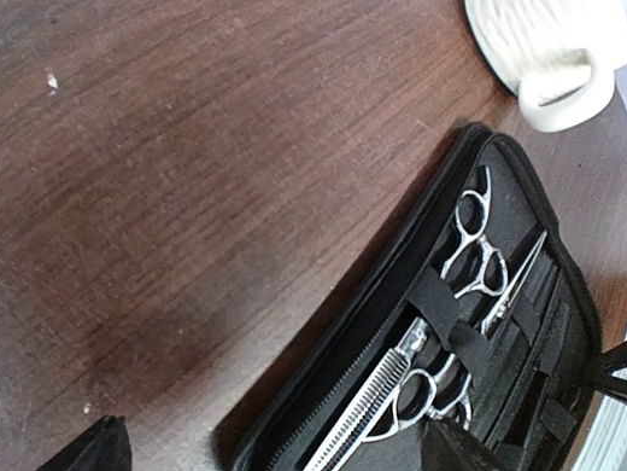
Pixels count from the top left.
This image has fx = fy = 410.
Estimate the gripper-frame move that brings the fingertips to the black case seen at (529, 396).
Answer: 15.1 cm to the right, 8.1 cm down and 7.7 cm forward
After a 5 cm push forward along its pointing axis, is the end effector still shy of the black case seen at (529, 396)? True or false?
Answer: true
